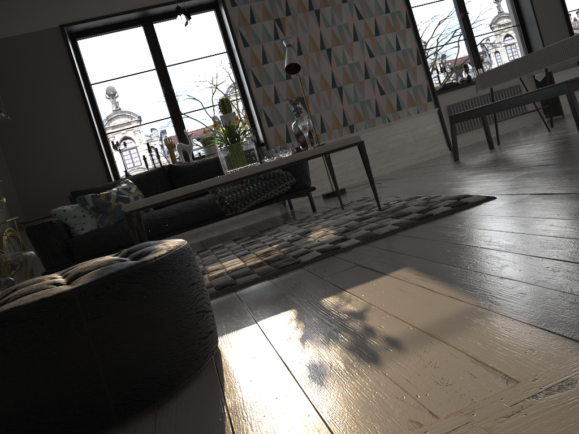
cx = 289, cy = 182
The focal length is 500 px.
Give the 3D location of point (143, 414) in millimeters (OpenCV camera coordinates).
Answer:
(-338, 538, 1161)

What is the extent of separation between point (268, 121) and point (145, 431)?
5028 mm

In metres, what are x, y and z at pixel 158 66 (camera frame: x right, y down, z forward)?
(-1.54, -1.37, 5.87)

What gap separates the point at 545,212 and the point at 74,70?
5.04m

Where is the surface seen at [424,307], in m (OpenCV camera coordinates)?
(0.35, 0.32, 1.30)

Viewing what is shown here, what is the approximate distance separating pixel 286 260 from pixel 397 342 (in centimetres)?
128

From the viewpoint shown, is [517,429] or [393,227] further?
[393,227]

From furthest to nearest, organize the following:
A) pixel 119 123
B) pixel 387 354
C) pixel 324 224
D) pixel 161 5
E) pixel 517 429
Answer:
pixel 119 123, pixel 161 5, pixel 324 224, pixel 387 354, pixel 517 429

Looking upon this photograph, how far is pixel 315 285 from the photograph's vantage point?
6.08 feet

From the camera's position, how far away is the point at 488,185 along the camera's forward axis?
9.68ft

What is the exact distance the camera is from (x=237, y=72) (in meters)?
6.08

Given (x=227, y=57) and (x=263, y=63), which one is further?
(x=227, y=57)

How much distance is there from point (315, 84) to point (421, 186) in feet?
8.76

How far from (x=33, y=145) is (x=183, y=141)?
62.5 inches

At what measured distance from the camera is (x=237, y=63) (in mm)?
5989

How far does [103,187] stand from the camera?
4.50 metres

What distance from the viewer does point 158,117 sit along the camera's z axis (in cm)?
3572

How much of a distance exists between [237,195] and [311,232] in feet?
3.93

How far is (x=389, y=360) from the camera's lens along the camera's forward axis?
3.47 ft

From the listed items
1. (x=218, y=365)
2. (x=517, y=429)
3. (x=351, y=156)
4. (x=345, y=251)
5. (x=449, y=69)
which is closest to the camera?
(x=517, y=429)

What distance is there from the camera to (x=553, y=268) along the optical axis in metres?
1.30

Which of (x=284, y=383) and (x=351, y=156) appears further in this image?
(x=351, y=156)

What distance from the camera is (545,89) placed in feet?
12.1
